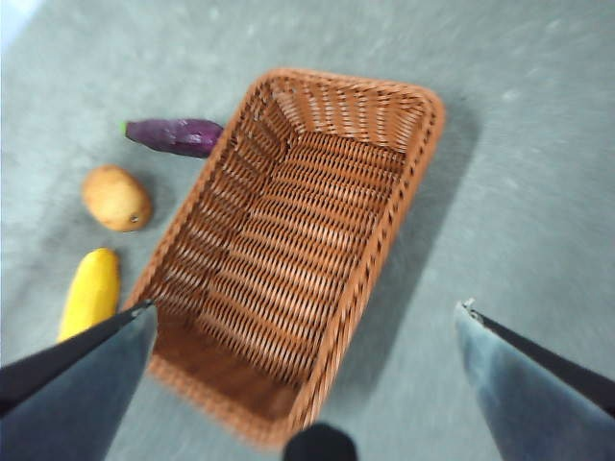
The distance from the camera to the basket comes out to 15.5 inches.
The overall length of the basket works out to 11.3 inches.
